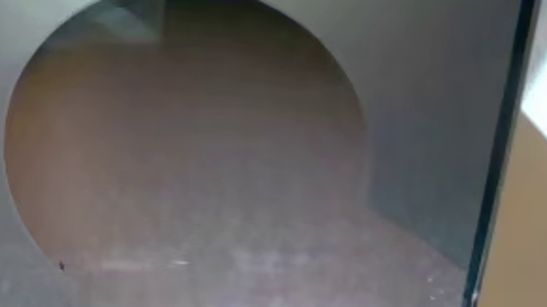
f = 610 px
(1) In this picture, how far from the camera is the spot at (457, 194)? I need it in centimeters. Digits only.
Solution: 7.9
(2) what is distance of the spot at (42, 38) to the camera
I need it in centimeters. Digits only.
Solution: 6.7
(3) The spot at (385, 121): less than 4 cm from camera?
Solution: No.
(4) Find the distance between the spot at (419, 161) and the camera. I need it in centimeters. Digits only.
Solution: 7.7
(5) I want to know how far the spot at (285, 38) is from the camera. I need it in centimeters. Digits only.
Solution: 7.0
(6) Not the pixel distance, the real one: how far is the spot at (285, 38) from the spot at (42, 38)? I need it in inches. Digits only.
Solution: 1.1
